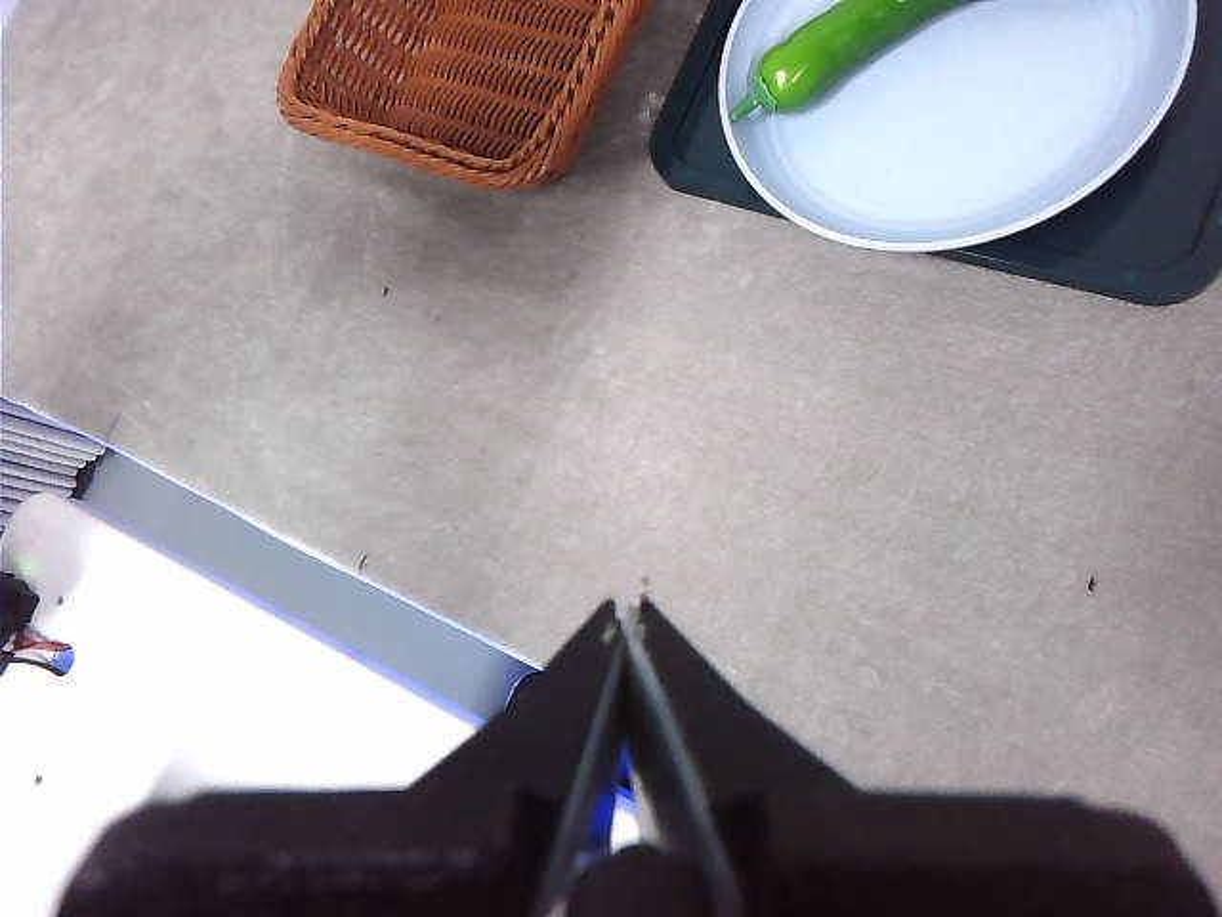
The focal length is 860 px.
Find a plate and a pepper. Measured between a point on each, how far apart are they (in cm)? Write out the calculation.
Plate: at (978, 128), depth ~ 39.2 cm
Pepper: at (799, 67), depth ~ 40.1 cm
Gap in the image plane ~ 8.6 cm
Depth gap = 40.1 - 39.2 = 0.9 cm
Distance = sqrt(gap in the image plane**2 + depth gap**2) = sqrt(8.6**2 + 0.9**2) = 8.6 cm
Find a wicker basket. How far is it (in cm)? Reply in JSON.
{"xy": [472, 90], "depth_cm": 49.9}
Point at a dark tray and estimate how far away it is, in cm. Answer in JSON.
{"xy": [1142, 239], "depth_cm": 36.0}
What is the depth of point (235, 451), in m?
0.513
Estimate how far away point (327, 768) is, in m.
0.513
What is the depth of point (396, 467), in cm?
47.0
